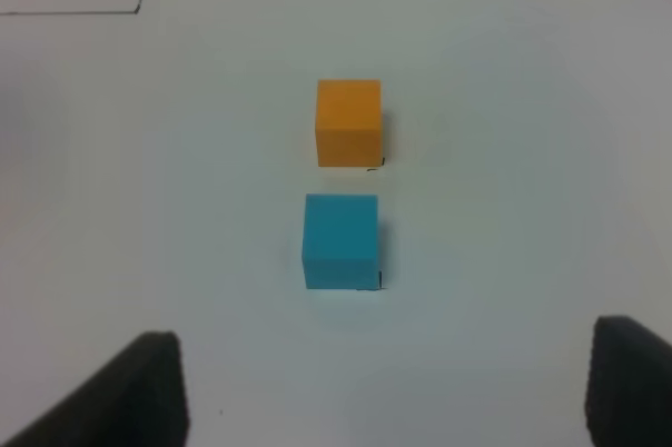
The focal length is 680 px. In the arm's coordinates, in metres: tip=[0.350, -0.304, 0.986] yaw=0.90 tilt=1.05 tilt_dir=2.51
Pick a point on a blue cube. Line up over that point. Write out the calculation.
Blue cube: at (339, 239)
Where the gripper would land: below the picture
Error right in the picture ≈ -0.017 m
Error up in the picture ≈ 0.151 m
Picture right, in the arm's axes = (cos(yaw), sin(yaw)) = (cos(0.90), sin(0.90)) = (0.622, 0.783)
Picture up, in the arm's axes = (-sin(yaw), cos(yaw)) = (-0.783, 0.622)
Move = error right × picture right + error up × picture up = -0.017 × (0.622, 0.783) + 0.151 × (-0.783, 0.622) = (-0.129, 0.081) m
New position = tip + move = (0.350, -0.304) + (-0.129, 0.081) = (0.221, -0.223) m
Distance to move = √((-0.129)² + 0.081²) = 0.152 m
Lined up to begin with (within 0.02 m)? 0.152 ≥ 0.02, so no
